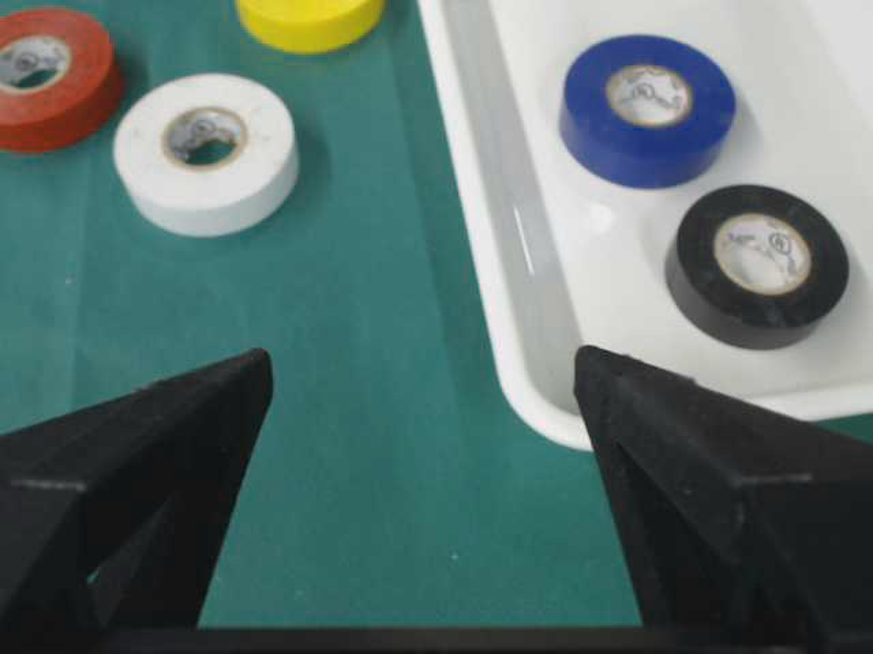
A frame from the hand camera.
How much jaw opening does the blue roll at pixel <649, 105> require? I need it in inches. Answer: approx. 2.8 in
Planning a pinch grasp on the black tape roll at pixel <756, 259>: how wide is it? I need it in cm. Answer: approx. 6.3 cm
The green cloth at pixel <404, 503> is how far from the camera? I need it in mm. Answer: approx. 313 mm
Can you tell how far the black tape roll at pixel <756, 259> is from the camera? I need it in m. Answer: approx. 0.361 m
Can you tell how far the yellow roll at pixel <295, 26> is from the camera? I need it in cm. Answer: approx. 40.8 cm
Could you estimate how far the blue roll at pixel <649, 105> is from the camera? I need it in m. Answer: approx. 0.394 m
